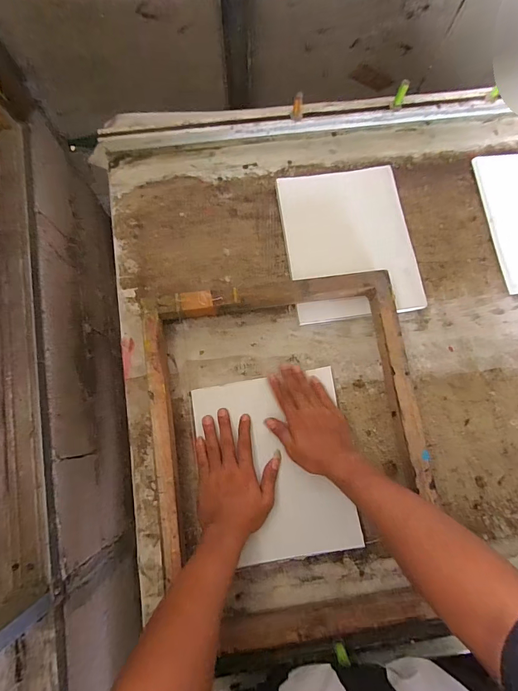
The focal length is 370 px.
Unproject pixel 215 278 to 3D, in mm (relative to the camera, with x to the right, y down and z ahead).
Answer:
(-76, -116, 648)

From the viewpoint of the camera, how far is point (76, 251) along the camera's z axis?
103.9 cm

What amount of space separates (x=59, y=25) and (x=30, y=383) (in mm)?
803

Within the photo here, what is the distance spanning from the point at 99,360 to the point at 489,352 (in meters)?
0.95

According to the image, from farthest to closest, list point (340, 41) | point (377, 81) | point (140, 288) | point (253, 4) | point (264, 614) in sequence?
1. point (377, 81)
2. point (340, 41)
3. point (253, 4)
4. point (140, 288)
5. point (264, 614)

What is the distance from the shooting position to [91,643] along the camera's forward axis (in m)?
0.82

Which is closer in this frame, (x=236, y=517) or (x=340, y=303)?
(x=236, y=517)

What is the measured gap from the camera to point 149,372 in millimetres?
565

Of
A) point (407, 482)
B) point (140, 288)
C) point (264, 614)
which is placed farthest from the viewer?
point (140, 288)

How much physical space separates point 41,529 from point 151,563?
310 millimetres

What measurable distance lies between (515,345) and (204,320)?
20.65 inches

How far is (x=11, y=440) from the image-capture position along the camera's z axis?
752mm

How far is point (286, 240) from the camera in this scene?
2.136 feet

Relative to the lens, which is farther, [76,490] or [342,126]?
[76,490]

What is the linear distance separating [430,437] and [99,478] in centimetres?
79.5

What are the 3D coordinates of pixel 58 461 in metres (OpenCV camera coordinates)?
(-0.434, 0.251, 0.811)

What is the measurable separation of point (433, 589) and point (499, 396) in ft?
1.15

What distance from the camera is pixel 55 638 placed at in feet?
2.23

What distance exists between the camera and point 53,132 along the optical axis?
105.4 cm

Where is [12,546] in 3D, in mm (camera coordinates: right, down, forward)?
(-467, 379, 706)

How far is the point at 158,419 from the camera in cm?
55.8

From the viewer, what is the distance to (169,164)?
2.236 ft

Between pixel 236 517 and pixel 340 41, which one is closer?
pixel 236 517
